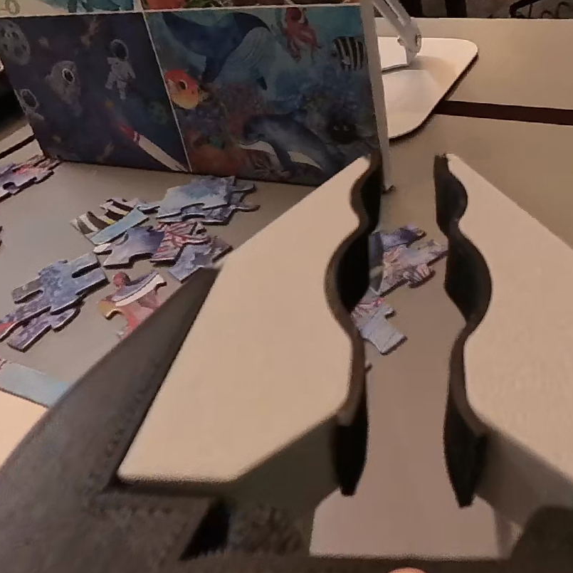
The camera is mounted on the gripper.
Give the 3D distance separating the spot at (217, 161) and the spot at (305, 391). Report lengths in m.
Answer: Somewhere around 0.34 m.
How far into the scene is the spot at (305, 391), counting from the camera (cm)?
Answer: Somewhere near 8 cm.
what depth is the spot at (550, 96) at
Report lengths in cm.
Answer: Its depth is about 36 cm.
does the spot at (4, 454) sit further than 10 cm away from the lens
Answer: Yes
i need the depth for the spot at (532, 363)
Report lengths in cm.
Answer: The spot at (532, 363) sits about 7 cm away.
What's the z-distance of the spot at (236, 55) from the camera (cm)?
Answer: The spot at (236, 55) sits about 34 cm away.
